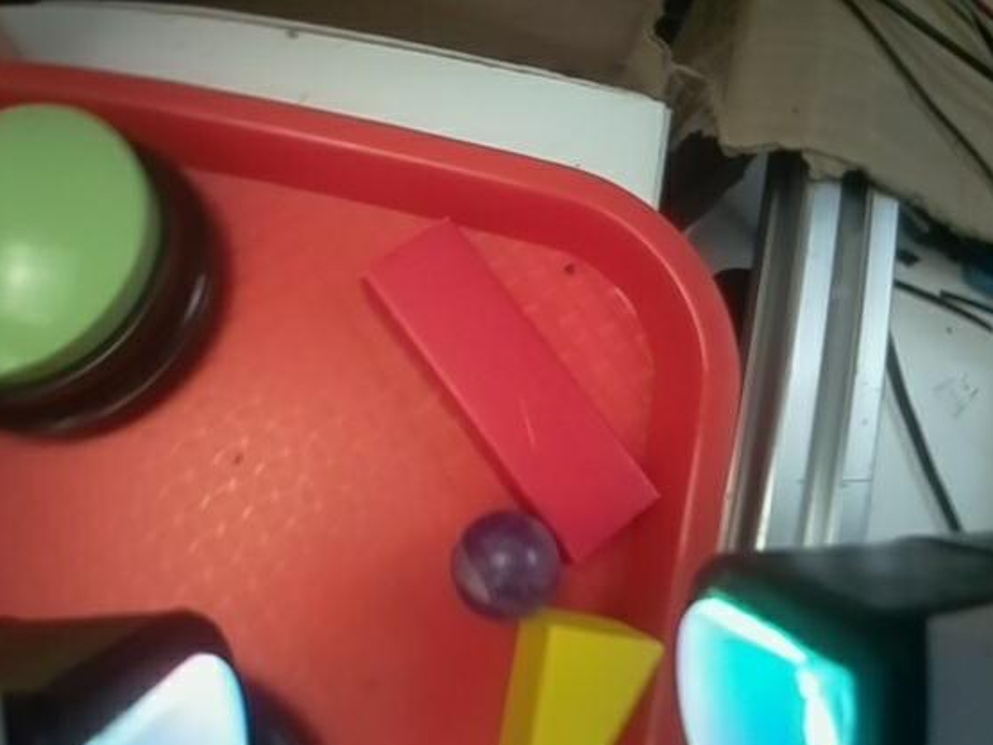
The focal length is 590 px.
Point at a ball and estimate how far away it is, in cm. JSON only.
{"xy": [505, 565], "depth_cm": 13.5}
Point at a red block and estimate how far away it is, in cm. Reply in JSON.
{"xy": [509, 414], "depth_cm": 15.0}
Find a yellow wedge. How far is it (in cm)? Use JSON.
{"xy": [562, 722], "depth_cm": 12.5}
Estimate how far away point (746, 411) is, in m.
0.16
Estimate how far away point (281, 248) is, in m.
0.17
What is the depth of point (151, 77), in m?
0.16
